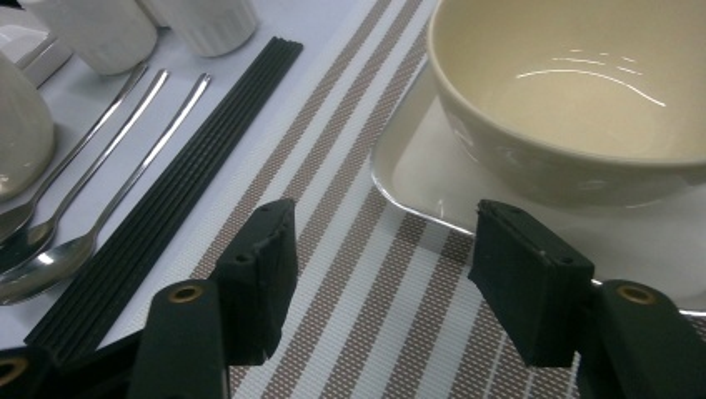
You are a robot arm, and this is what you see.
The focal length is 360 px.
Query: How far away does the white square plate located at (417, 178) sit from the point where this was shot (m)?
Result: 0.186 meters.
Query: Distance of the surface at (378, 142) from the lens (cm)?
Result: 19.7 centimeters.
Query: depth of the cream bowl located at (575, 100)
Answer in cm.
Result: 17.5 centimeters.
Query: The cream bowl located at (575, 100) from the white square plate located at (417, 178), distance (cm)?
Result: 8.5 centimeters.
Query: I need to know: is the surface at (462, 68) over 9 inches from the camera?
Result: No.
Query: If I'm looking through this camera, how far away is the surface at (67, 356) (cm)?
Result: 17.7 centimeters.
